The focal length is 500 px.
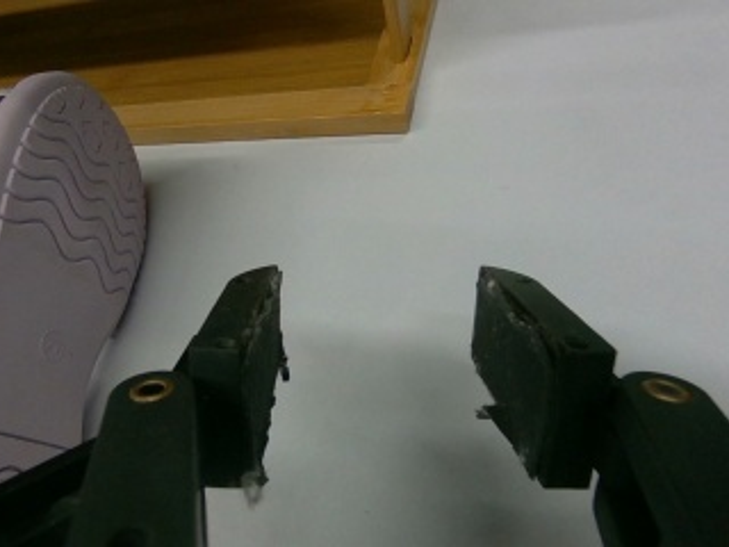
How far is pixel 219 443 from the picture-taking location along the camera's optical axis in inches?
2.88

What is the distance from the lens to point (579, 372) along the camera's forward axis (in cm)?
7.0

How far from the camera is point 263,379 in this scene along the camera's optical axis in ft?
0.270

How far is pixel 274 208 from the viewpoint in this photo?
0.188m

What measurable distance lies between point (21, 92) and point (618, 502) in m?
0.169

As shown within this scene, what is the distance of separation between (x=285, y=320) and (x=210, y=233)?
0.178ft

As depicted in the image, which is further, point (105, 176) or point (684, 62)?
point (684, 62)

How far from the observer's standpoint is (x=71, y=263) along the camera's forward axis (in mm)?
138

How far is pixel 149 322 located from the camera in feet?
0.551

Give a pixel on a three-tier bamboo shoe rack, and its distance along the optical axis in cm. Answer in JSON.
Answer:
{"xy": [137, 103], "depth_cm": 24.8}

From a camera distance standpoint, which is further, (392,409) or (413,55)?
(413,55)

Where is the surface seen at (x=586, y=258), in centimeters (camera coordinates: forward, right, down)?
(14.9, 6.5, -0.4)

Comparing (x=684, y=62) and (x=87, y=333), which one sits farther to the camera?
(x=684, y=62)

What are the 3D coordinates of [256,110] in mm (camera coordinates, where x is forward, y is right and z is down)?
(213, -47, -71)

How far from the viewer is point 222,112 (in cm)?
21.8

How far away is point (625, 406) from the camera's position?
67 mm

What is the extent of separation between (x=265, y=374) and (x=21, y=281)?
80 millimetres

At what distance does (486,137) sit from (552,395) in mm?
136
